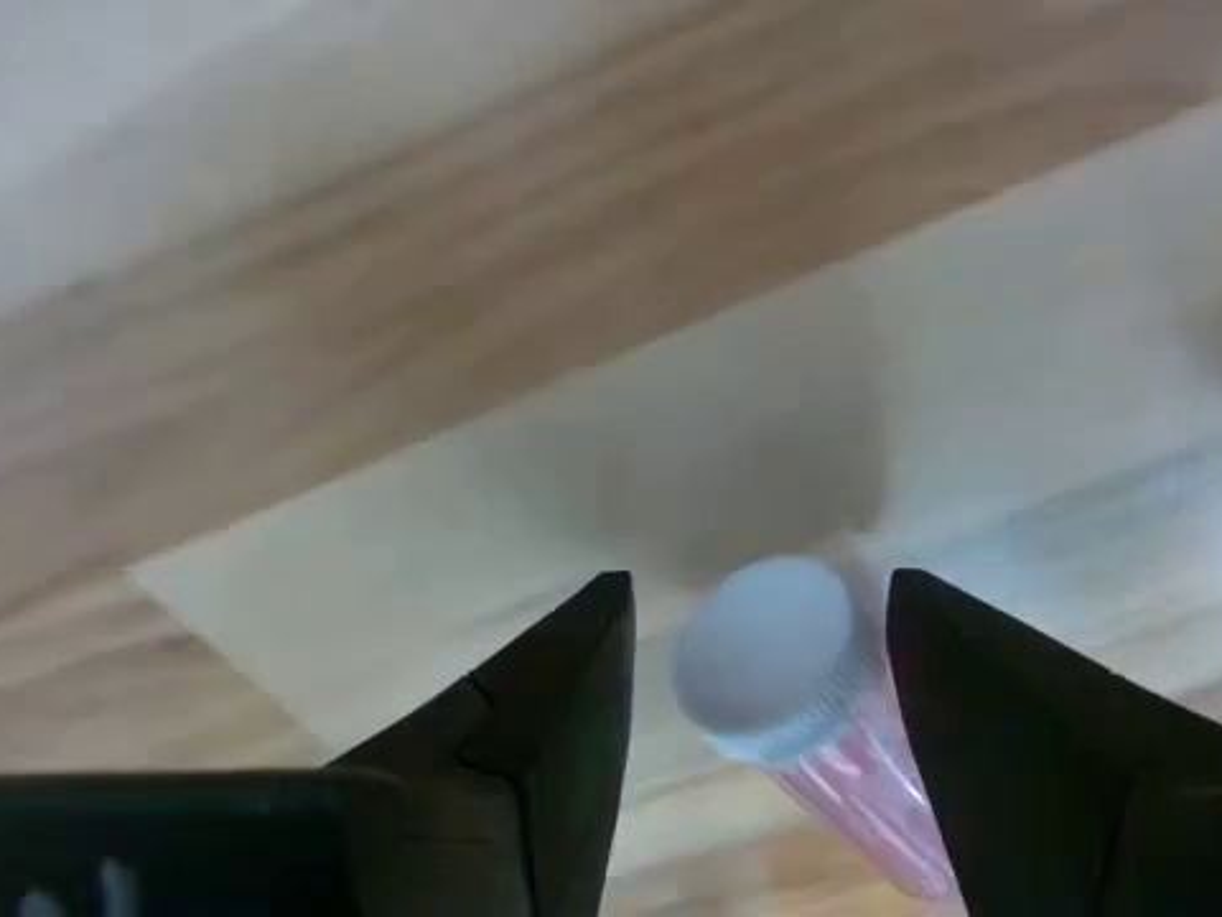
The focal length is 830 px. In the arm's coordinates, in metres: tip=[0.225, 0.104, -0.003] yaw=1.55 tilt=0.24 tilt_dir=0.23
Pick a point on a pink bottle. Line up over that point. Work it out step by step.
Pink bottle: pixel (810, 719)
Where the gripper would land: (761, 610)
Offset right in the image: about 0.004 m
Offset up in the image: about -0.004 m
Image right, in the arm's axes = (cos(yaw), sin(yaw)) = (cos(1.55), sin(1.55)) = (0.021, 1.000)
Image up, in the arm's axes = (-sin(yaw), cos(yaw)) = (-1.000, 0.021)
Move = offset right * image right + offset up * image up = 0.004 * (0.021, 1.000) + (-0.004) * (-1.000, 0.021) = (0.004, 0.004) m
New position = tip + move = (0.225, 0.104) + (0.004, 0.004) = (0.229, 0.108) m
Length of the move = sqrt(0.004^2 + 0.004^2) = 0.006 m
Lined up to begin with (within 0.02 m)? 0.006 < 0.02, so yes
